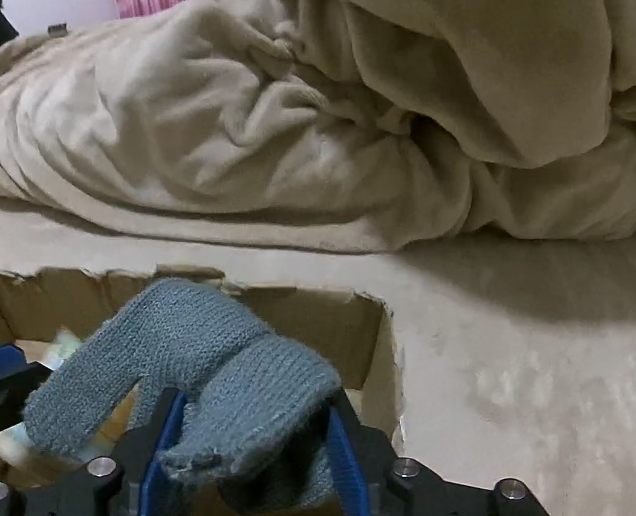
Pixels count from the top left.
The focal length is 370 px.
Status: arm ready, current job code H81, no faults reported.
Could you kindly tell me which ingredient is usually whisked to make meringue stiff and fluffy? Egg whites
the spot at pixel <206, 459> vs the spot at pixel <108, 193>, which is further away Farther: the spot at pixel <108, 193>
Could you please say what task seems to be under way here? The gripper seems to be moving a knitted item into or out of an open cardboard box.
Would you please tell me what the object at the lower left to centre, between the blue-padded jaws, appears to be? A grey-blue knitted glove
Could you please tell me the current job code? The current job code is H81.
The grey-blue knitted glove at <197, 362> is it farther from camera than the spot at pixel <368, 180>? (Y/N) N.
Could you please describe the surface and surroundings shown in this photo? It looks like a pale, bed-like surface with thick beige bedding heaped on it.
